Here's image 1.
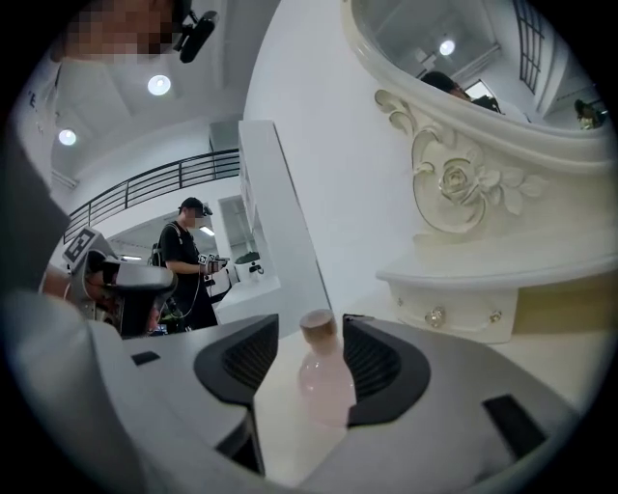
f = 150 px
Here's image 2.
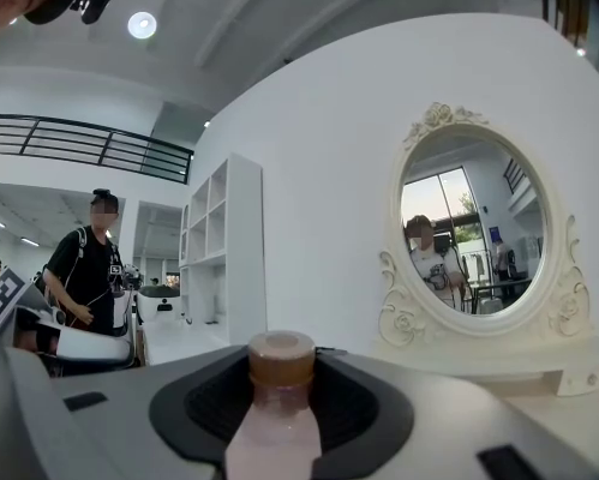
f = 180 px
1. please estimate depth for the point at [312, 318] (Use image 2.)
781 millimeters.
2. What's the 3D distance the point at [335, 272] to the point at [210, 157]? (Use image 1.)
3915 millimeters.
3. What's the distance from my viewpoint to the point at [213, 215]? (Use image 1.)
2516 millimeters.
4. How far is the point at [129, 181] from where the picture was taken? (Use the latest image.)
2049 millimeters.
